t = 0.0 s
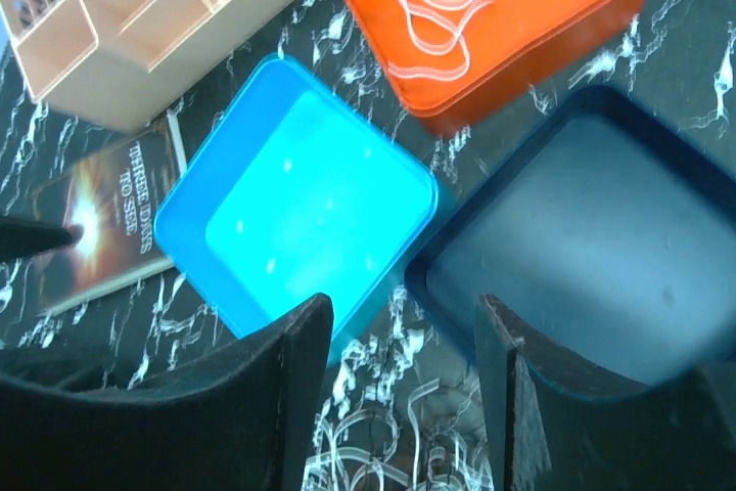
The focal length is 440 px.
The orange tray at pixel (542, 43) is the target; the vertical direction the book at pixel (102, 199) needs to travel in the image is up.
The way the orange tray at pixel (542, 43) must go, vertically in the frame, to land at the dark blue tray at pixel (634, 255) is down.
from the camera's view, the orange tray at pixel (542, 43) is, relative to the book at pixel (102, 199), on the right.
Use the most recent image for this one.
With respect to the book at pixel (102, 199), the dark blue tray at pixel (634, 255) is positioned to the right in the frame.
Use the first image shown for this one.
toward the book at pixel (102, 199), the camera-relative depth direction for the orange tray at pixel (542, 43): farther
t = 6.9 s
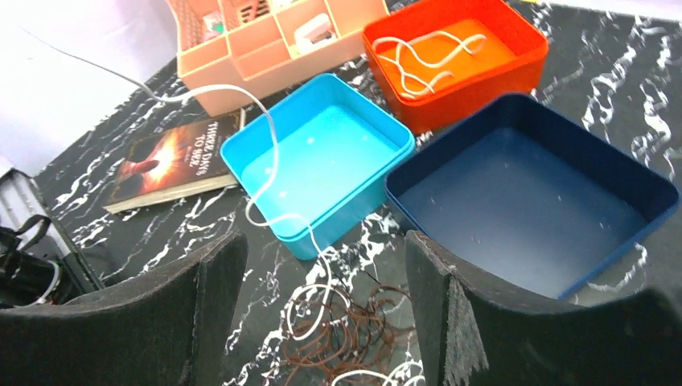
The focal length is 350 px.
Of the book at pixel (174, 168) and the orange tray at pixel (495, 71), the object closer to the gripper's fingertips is the orange tray.
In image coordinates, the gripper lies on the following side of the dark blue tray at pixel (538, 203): left.
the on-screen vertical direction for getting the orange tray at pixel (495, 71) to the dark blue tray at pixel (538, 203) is down
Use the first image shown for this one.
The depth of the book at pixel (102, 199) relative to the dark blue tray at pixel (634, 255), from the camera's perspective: farther.
